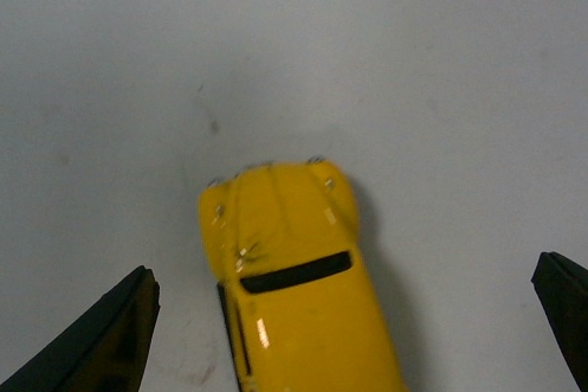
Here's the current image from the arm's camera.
Work out how far the toy @ column 317, row 372 is from the camera's viewpoint. Answer in a sentence. -> The camera depth at the toy @ column 317, row 372 is 0.115 m.
Estimate the vertical offset, in the gripper's own frame, from the end-effector axis to the toy @ column 317, row 372. Answer in a sentence. -> In the eye-in-hand camera, the up/down gap between the gripper's aim and the toy @ column 317, row 372 is 0.032 m down.
